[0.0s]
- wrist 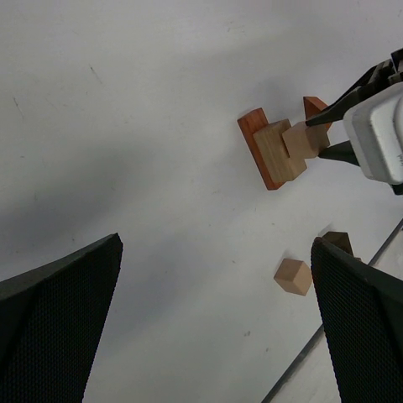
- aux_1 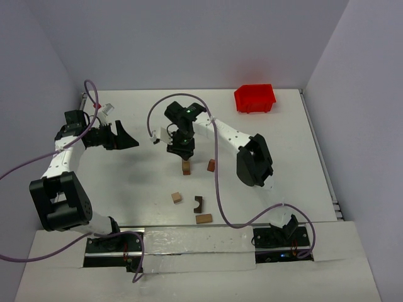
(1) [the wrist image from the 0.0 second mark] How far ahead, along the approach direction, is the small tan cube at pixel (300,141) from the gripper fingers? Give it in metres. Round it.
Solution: 0.17 m
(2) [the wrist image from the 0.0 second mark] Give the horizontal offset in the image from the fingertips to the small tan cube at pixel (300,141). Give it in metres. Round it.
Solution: right: 0.07 m
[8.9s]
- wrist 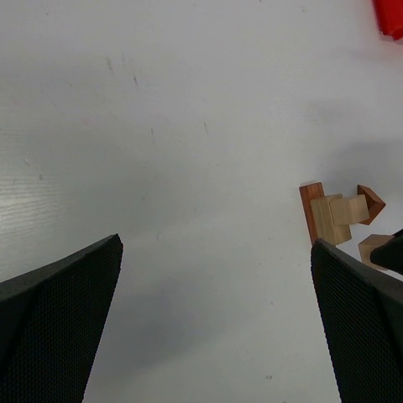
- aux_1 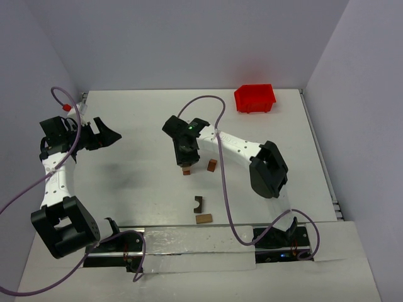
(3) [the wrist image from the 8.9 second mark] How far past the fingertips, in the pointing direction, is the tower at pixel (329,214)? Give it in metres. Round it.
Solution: 0.16 m
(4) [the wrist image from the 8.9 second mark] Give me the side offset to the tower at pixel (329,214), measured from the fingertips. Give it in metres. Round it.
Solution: right: 0.13 m
